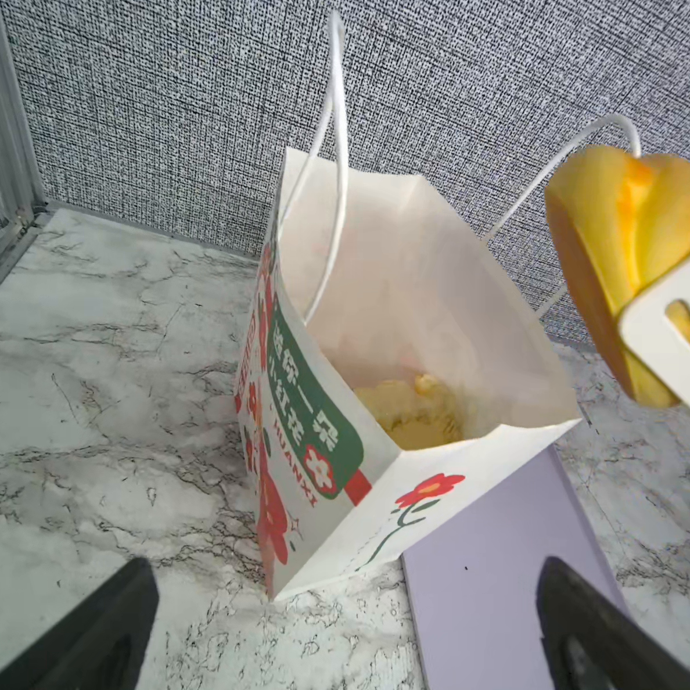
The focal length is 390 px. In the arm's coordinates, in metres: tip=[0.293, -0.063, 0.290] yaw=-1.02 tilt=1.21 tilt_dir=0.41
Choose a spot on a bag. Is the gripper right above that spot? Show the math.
Bag: at (420, 306)
Spot straight below the gripper: (214, 670)
Gap right in the picture ~ 0.100 m
Gap up in the picture ~ 0.211 m
Picture right, in the arm's axes = (cos(yaw), sin(yaw)) = (cos(-1.02), sin(-1.02)) = (0.523, -0.852)
Picture up, in the arm's axes = (-sin(yaw), cos(yaw)) = (0.852, 0.523)
Move = gap right * picture right + gap up * picture up = 0.100 * (0.523, -0.852) + 0.211 * (0.852, 0.523) = (0.232, 0.025) m
Target = tip + move = (0.293, -0.063) + (0.232, 0.025) = (0.525, -0.038) m
Length of the move = sqrt(0.232**2 + 0.025**2) = 0.233 m
Lined up (within 0.02 m)? 0.233 >= 0.02, so no
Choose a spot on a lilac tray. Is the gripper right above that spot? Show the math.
Lilac tray: at (474, 564)
Spot straight below the gripper: (214, 670)
Gap right in the picture ~ 0.247 m
Gap up in the picture ~ 0.087 m
Picture right, in the arm's axes = (cos(yaw), sin(yaw)) = (cos(-1.02), sin(-1.02)) = (0.523, -0.852)
Picture up, in the arm's axes = (-sin(yaw), cos(yaw)) = (0.852, 0.523)
Move = gap right * picture right + gap up * picture up = 0.247 * (0.523, -0.852) + 0.087 * (0.852, 0.523) = (0.203, -0.165) m
Target = tip + move = (0.293, -0.063) + (0.203, -0.165) = (0.496, -0.228) m
Length of the move = sqrt(0.203**2 + (-0.165)**2) = 0.262 m
Lined up (within 0.02 m)? 0.262 >= 0.02, so no
